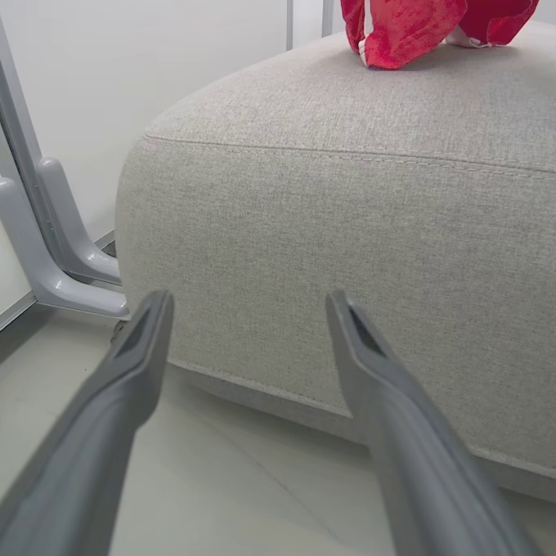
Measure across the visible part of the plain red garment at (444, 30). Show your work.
Real span ≈ 14.8 cm
Opposite edges: (346, 30), (518, 30)
Apparent span = 518 − 346 = 172 px
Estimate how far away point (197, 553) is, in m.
0.363
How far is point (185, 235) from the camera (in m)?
0.310
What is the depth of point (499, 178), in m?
0.227
